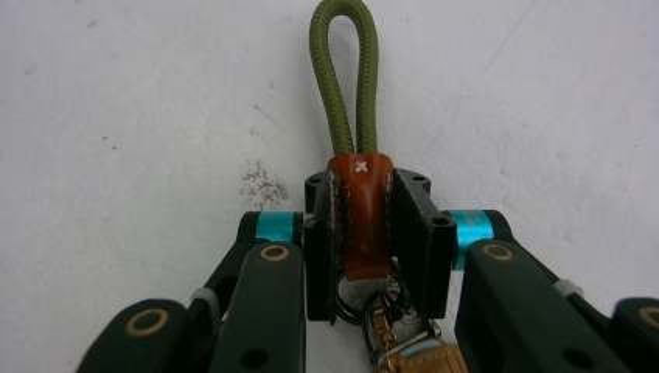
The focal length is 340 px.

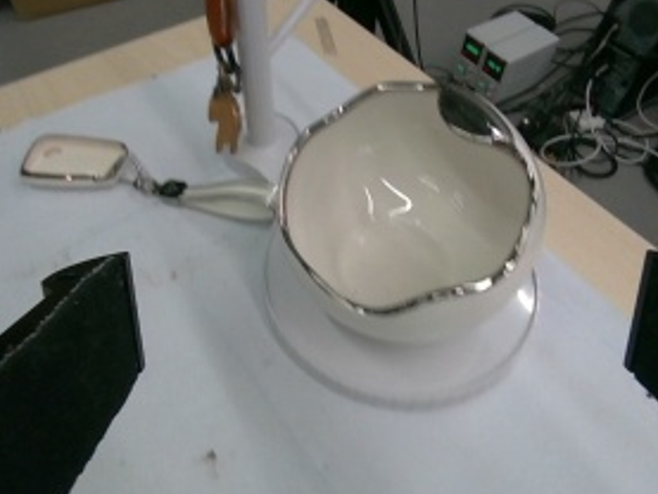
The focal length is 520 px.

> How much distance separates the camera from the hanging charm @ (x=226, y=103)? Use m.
0.325 meters
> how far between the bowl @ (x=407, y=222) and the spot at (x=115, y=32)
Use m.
1.590 meters
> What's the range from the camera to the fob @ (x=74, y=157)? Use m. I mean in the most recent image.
0.361 meters
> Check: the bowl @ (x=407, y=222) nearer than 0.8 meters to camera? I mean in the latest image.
Yes
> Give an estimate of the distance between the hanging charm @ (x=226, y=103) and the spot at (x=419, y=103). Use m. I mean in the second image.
0.125 meters
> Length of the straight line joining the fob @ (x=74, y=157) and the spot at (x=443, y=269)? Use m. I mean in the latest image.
0.263 meters
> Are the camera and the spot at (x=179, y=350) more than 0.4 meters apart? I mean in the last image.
No
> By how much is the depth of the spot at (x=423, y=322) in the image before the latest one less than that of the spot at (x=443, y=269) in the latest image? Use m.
0.194 meters
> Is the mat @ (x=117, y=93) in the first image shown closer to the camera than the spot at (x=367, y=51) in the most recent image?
Yes
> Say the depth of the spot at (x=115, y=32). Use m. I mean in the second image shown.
1.587 meters
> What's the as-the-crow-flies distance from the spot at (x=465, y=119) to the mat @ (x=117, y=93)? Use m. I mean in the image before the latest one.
0.141 meters
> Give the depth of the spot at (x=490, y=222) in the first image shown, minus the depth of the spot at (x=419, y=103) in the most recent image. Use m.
-0.193 meters
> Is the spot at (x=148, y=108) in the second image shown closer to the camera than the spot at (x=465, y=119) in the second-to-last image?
No
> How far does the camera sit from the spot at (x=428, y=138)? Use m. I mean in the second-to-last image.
0.130 meters
